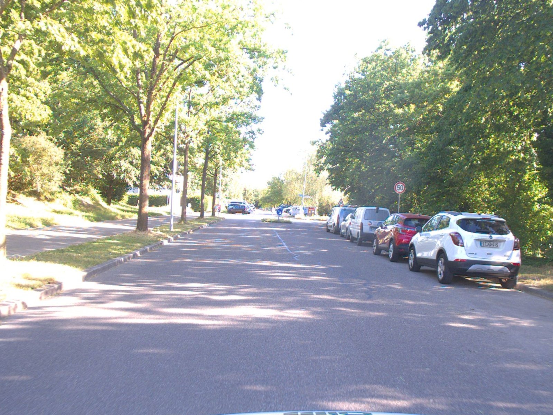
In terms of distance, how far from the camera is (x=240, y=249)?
19785 mm

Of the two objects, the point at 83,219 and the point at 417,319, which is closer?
the point at 417,319

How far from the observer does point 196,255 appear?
17.2 m

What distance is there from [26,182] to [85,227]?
673 centimetres

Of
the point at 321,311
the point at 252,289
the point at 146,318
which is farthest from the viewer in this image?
the point at 252,289

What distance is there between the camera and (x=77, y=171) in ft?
125

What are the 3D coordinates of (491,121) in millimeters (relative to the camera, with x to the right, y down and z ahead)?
(6294, -2396, 16049)

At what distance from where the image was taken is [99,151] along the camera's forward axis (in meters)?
37.7

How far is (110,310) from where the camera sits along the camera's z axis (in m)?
8.26

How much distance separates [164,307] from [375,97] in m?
25.9

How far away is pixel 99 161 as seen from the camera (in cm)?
3741

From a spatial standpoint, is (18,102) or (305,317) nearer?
(305,317)

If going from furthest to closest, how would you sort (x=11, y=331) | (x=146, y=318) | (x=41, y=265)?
(x=41, y=265) > (x=146, y=318) > (x=11, y=331)

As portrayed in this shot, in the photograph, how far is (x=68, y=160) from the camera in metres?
32.0

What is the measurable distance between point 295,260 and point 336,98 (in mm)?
33222

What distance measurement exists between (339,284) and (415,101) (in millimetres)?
17456

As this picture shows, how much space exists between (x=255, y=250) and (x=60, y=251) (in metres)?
6.59

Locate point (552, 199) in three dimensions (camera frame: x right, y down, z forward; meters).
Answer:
(8.94, -0.24, 17.75)

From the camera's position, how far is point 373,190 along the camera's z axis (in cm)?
3854

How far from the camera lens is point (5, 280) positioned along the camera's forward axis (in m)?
9.34

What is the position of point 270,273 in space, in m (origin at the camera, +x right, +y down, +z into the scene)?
(-0.14, 1.45, 12.92)

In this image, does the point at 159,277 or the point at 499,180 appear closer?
the point at 159,277

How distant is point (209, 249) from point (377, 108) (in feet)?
55.8
